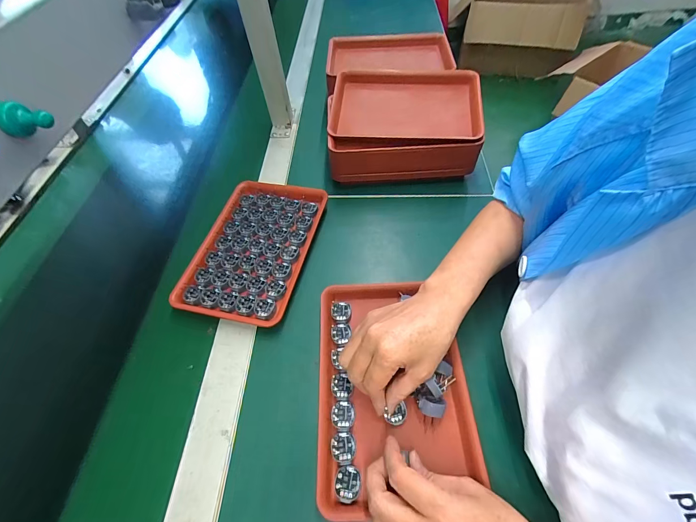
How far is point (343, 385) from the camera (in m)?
0.351
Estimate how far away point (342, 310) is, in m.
0.401
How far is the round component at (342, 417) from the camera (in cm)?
33.8
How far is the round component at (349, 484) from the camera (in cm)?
30.3
